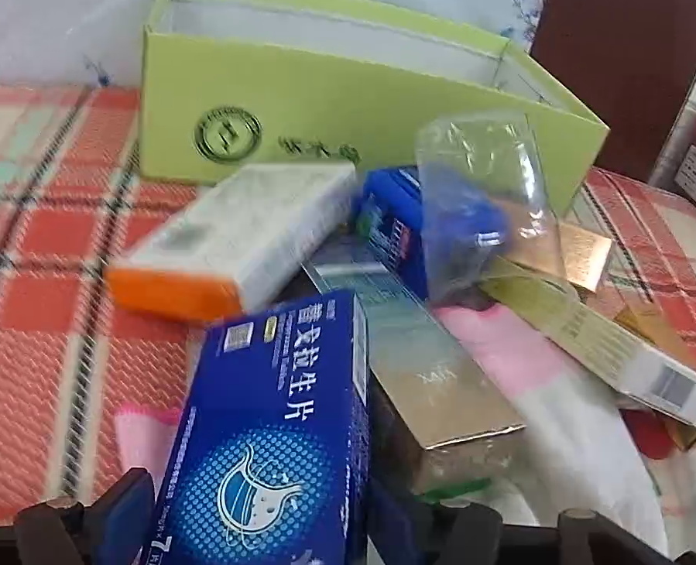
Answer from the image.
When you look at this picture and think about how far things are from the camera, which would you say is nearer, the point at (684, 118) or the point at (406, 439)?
The point at (406, 439) is nearer.

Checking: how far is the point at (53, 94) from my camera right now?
Close to 37.1 cm.

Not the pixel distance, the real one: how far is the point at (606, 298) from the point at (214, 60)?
Just about 28.5 cm.

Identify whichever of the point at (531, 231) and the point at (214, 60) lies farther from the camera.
It would be the point at (214, 60).

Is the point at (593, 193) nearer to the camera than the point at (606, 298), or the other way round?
The point at (606, 298) is the nearer one.

